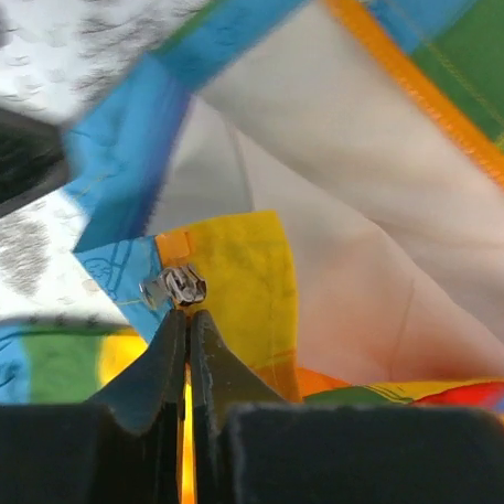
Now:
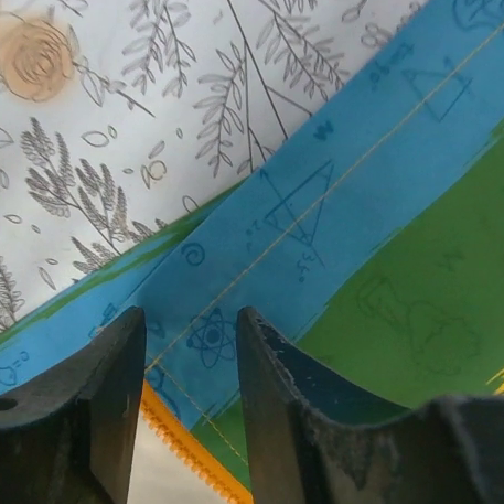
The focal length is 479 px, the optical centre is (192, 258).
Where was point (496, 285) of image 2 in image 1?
out of view
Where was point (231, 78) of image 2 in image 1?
out of view
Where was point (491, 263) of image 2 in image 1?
out of view
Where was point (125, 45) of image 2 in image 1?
out of view
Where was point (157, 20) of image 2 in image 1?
out of view
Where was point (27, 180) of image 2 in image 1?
out of view
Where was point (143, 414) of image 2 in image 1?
[362, 47]
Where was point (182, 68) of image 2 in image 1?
out of view
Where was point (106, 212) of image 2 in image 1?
out of view
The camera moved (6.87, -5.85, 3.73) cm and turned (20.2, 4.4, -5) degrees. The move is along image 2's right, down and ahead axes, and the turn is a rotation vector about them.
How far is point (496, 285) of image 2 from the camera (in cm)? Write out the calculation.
Same point in image 1: out of view, so can't triangulate
Depth by eye ≈ 13.8 cm
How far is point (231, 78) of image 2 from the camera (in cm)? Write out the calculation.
Same point in image 1: out of view, so can't triangulate
Depth by eye ≈ 15.1 cm
